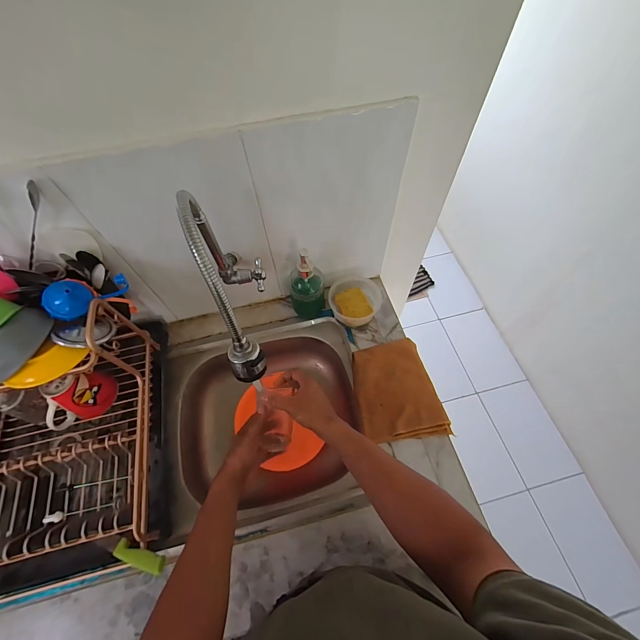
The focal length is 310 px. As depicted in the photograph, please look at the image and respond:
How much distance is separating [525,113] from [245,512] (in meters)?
1.57

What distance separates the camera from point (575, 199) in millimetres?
1012

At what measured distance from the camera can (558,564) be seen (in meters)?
1.16

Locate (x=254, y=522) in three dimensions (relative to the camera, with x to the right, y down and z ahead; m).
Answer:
(-0.113, 0.350, 0.528)

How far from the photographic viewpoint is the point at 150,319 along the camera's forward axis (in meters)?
0.69

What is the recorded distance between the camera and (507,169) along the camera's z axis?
1323 mm

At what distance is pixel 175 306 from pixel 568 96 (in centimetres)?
133.4

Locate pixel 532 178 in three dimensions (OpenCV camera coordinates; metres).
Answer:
(0.836, -0.557, 1.206)

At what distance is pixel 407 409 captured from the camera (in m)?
0.61

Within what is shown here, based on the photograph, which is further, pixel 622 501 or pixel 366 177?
pixel 622 501

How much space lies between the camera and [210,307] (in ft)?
2.39

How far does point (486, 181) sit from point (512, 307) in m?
0.61

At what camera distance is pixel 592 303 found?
100.2 centimetres

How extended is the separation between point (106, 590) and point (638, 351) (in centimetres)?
133.9

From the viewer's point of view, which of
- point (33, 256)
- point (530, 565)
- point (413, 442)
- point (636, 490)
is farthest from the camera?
point (530, 565)

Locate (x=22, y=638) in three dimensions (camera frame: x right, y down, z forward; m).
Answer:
(-0.442, 0.474, 0.456)

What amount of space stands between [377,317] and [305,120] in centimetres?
43.7

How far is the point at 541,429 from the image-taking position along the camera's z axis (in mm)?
1395

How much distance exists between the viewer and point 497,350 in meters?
1.57

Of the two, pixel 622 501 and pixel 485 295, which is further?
pixel 485 295

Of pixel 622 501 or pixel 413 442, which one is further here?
pixel 622 501

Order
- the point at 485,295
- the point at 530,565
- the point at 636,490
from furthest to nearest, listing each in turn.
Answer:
1. the point at 485,295
2. the point at 530,565
3. the point at 636,490

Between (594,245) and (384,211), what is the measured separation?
31.71 inches
